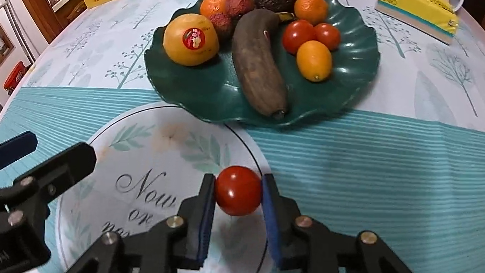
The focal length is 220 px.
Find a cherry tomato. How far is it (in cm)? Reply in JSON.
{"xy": [237, 191], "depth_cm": 10.5}
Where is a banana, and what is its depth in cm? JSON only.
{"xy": [260, 63], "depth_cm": 15.3}
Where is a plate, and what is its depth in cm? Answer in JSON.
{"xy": [208, 95], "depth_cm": 18.2}
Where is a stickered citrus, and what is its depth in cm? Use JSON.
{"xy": [191, 40], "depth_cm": 18.0}
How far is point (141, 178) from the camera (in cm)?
15.7
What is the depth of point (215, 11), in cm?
22.9
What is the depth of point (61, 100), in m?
0.242
